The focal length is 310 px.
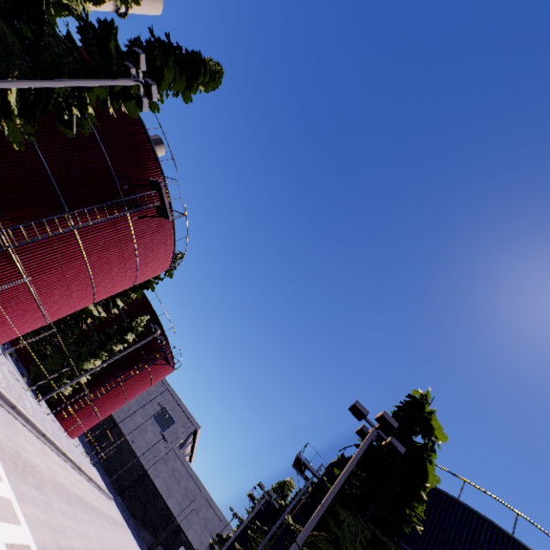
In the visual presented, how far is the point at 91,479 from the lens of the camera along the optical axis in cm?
3053

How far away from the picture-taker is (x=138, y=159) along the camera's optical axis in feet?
64.8

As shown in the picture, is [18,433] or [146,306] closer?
[18,433]

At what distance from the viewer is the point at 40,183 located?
54.6 feet

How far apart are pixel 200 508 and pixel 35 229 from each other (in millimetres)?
56347

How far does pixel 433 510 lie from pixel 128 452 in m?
58.1

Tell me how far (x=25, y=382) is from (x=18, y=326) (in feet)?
24.8

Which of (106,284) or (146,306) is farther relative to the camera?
(146,306)

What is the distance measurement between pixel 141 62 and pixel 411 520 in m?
20.3

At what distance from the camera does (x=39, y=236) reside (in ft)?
55.5

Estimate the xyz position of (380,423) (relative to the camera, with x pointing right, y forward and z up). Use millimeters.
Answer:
(4092, 11866, -5700)

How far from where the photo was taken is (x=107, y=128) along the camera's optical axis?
61.0 ft

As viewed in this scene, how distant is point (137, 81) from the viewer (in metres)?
13.7

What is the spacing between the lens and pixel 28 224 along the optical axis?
16442 mm

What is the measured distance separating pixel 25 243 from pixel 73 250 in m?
2.28

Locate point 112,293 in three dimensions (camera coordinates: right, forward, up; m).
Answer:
(-12.92, 24.93, -1.41)

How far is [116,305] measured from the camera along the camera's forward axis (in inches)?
1267

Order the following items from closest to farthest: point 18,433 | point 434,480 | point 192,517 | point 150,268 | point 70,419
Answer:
point 434,480
point 18,433
point 150,268
point 70,419
point 192,517

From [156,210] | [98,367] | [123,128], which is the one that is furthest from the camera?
[98,367]

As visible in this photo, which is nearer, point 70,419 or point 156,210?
point 156,210

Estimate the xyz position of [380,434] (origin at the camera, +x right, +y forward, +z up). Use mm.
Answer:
(4209, 12221, -6317)

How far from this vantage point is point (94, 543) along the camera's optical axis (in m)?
16.9

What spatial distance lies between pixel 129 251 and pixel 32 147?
7906 mm
